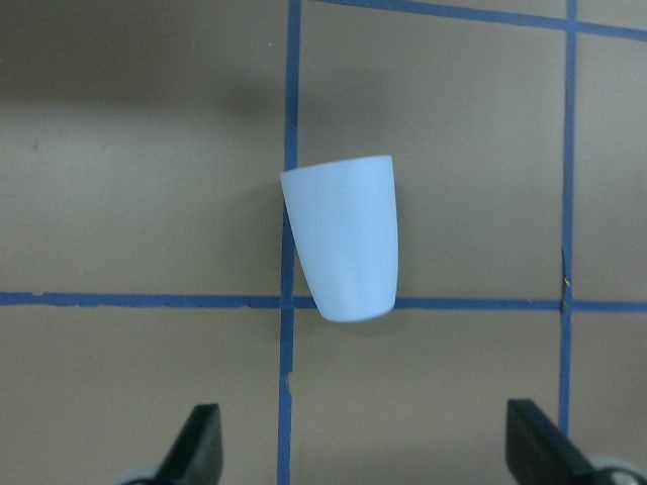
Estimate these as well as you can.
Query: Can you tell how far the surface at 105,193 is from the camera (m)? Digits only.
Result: 0.33
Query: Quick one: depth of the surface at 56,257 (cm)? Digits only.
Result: 32
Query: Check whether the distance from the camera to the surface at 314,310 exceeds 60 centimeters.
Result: nope
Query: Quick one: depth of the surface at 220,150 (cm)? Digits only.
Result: 35
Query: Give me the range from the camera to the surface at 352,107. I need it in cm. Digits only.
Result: 37
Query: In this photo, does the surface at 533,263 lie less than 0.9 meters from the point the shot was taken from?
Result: yep
